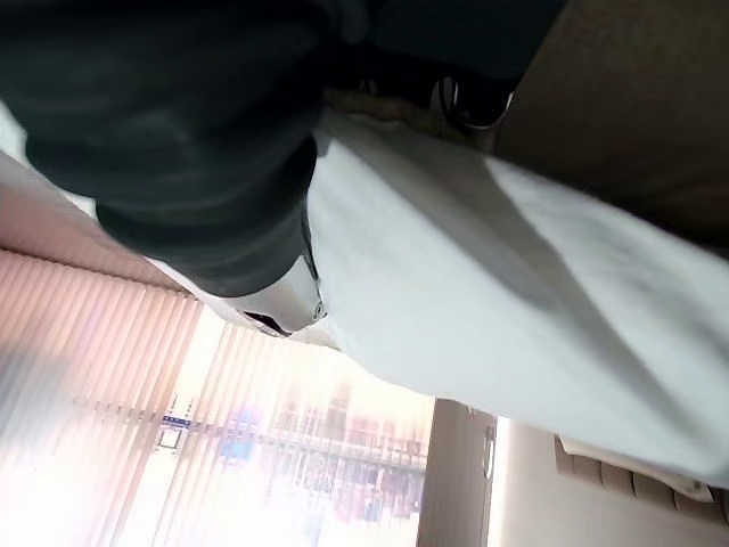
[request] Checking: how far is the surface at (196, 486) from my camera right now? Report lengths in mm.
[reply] 1749
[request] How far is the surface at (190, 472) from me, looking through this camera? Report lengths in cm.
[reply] 176.4
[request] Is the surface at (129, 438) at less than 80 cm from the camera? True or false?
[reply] false
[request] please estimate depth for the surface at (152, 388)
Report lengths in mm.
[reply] 1867
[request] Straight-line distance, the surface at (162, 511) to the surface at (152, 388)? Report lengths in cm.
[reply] 58.0
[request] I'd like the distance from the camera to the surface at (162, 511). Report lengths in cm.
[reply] 170.1
